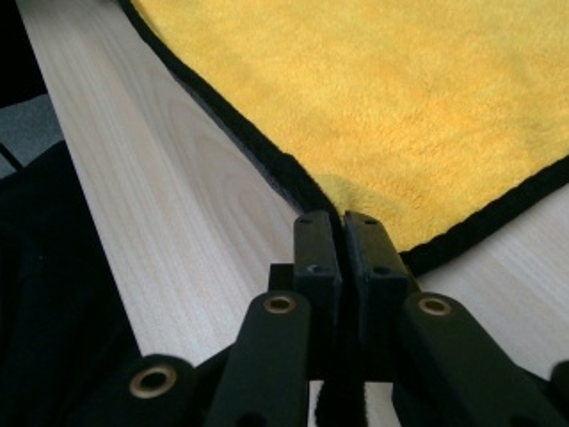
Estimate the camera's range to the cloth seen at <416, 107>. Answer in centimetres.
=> 19.5 centimetres
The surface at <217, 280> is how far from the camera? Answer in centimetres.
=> 16.3 centimetres
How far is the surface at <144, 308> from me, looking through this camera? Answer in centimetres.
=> 16.3 centimetres
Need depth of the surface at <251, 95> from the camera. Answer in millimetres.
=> 228 millimetres
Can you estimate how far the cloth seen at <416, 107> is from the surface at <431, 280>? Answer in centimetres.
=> 9.5 centimetres
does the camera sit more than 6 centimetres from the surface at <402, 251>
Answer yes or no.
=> yes
